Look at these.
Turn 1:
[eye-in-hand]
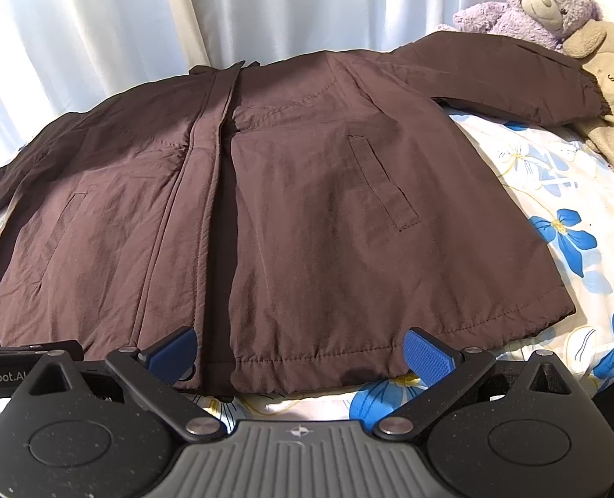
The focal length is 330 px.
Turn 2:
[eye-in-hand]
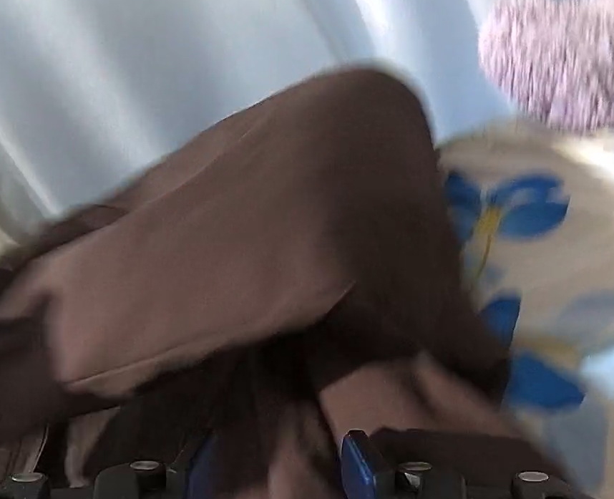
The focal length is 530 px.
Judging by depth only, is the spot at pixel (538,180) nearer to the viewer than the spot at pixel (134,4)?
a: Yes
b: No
a
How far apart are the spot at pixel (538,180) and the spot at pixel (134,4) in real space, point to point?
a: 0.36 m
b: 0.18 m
a
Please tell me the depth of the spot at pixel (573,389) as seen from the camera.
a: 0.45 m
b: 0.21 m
b
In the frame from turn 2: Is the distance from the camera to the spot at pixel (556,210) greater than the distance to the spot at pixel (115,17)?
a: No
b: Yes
a
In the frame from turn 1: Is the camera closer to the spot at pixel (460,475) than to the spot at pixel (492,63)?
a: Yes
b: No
a
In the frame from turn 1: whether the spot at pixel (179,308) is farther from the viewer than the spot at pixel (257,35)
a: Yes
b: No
b
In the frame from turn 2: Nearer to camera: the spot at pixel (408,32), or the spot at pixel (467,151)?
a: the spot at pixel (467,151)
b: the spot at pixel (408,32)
a
